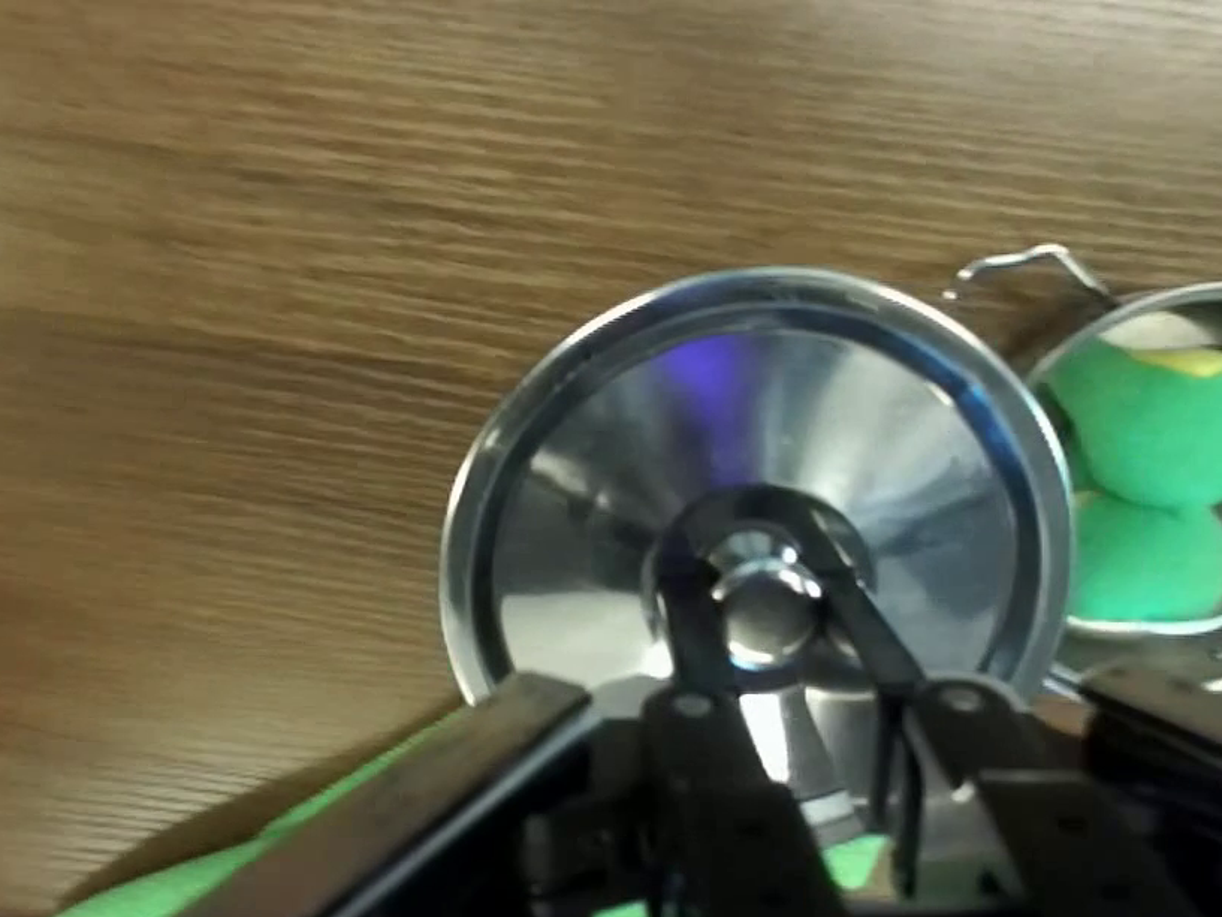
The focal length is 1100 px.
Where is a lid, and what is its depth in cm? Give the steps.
Pixel: (780, 376)
Endpoints: (456, 484), (1065, 481)
Size in the image = √((1065 − 456)² + (484 − 481)²) = 609 px
Real size ≈ 9.9 cm
Depth = focal length × real size / size in the image = 1100 × 9.9 / 609 = 17.9 cm
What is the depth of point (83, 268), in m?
0.28
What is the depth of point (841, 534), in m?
0.18
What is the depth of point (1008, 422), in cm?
17.8
